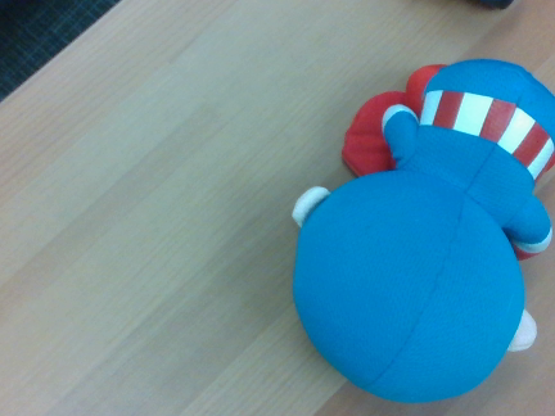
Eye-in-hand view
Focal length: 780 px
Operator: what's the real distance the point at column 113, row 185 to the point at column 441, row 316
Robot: 19.3 cm
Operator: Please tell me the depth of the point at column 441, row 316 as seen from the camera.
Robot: 28.4 cm
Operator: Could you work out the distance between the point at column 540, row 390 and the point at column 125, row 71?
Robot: 26.8 cm
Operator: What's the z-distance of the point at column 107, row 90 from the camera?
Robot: 40.7 cm
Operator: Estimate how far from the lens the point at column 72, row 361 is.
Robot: 39.1 cm
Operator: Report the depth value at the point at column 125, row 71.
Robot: 40.9 cm
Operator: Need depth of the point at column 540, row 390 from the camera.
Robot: 39.9 cm
